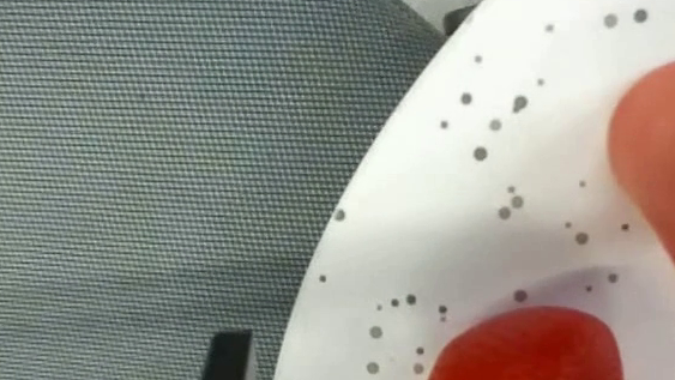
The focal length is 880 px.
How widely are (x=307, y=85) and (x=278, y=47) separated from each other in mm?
17

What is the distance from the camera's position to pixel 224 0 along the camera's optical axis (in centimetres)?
31.2

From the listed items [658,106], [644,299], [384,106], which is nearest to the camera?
[658,106]

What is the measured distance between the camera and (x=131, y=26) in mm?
319

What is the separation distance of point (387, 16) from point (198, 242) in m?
0.107

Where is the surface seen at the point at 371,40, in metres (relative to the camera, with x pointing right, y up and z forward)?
(0.012, 0.051, 0.306)

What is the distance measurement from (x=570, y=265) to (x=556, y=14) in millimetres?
60

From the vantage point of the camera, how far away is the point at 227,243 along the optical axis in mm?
326

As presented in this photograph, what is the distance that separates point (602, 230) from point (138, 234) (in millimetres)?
184

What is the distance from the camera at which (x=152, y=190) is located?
32.8cm

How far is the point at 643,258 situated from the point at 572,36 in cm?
5.5

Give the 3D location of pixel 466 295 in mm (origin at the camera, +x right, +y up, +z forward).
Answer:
(33, -27, 220)

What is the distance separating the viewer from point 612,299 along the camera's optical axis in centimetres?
21.3

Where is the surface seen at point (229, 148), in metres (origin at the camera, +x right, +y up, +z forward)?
(-0.039, 0.015, 0.319)

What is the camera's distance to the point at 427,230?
0.716 feet

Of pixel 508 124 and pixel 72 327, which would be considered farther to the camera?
pixel 72 327

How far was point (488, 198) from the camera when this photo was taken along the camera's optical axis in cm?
21.4

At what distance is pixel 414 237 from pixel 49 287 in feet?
0.599

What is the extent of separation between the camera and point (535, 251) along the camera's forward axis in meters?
0.215

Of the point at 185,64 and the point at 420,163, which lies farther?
the point at 185,64

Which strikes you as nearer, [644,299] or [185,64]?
[644,299]

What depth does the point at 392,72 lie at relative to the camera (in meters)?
0.306

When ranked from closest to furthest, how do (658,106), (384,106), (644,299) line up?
(658,106), (644,299), (384,106)
